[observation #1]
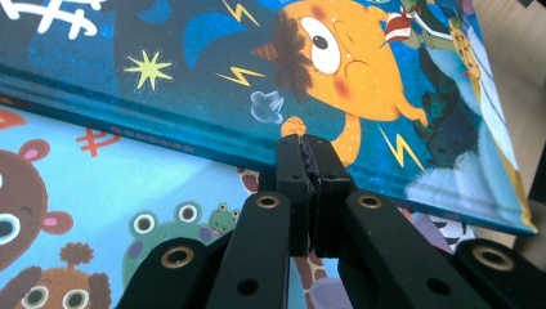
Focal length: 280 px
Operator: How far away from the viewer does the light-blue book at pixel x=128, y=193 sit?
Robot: Approximately 0.095 m
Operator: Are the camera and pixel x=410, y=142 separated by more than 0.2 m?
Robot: No
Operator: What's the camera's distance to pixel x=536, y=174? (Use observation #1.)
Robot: Approximately 0.202 m
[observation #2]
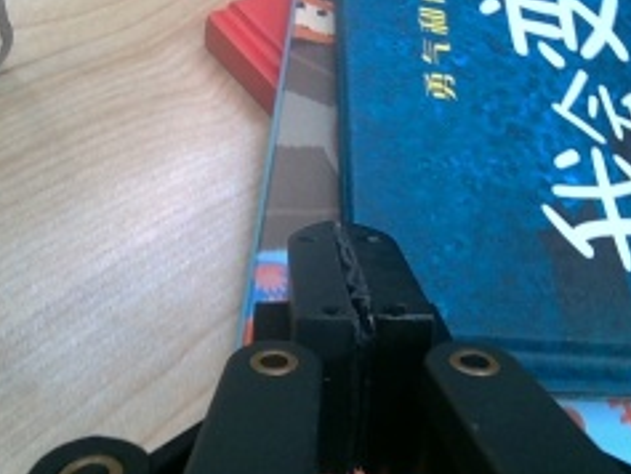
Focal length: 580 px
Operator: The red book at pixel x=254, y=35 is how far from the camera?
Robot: Approximately 0.148 m
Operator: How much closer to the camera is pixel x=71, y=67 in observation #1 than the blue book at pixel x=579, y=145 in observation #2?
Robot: 0.042 m
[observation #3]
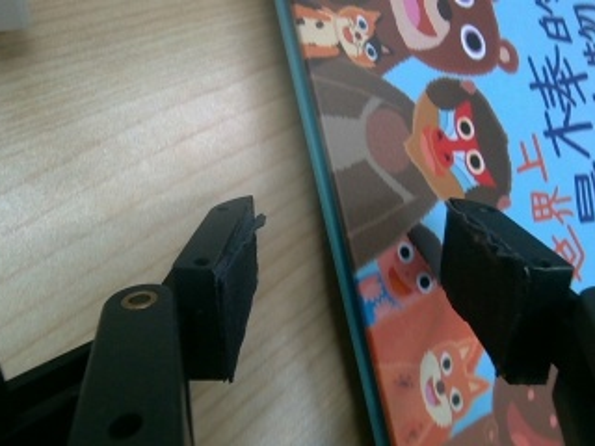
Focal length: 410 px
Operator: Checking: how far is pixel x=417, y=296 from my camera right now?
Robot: Approximately 0.098 m
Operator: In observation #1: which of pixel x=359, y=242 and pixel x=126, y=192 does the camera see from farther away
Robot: Pixel x=126, y=192
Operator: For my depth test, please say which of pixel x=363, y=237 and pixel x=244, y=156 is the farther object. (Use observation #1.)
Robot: Pixel x=244, y=156
